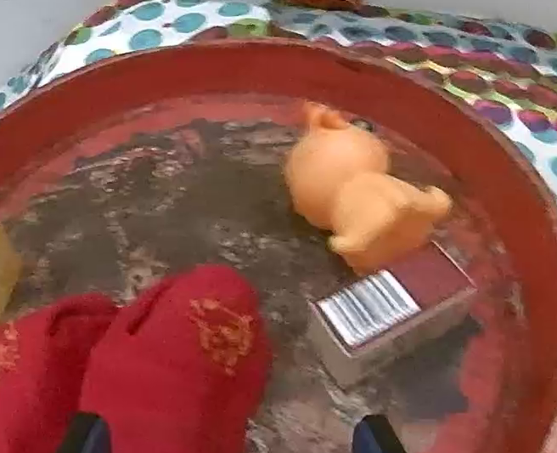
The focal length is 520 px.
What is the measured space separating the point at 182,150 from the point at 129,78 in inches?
2.51

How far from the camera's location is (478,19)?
0.407 m

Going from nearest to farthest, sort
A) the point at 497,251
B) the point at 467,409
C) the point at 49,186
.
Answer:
the point at 467,409 < the point at 497,251 < the point at 49,186

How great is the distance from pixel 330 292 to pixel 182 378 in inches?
3.62

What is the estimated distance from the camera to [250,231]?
0.830ft

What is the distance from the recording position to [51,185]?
0.281 metres

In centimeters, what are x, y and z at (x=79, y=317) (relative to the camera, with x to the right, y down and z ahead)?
(-6.9, 3.1, 16.9)

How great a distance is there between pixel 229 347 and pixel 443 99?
177 mm

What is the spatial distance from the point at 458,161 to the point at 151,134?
0.179 m

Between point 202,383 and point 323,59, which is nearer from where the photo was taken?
point 202,383

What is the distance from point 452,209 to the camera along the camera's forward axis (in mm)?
260

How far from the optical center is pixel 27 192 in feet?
0.917

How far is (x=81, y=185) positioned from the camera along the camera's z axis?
281mm

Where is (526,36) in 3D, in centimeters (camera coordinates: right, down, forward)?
(21.4, -16.6, 39.0)

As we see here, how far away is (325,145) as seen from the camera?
8.67 inches

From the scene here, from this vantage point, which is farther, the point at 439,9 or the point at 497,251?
the point at 439,9

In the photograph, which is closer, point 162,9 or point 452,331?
point 452,331

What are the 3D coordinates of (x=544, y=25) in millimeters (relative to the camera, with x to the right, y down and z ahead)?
(239, -183, 399)

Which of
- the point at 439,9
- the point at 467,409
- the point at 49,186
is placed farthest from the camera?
the point at 439,9

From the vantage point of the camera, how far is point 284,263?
0.240m

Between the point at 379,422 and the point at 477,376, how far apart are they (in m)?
0.112

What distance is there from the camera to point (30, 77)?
49.1 cm

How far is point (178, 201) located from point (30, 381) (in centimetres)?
13.8
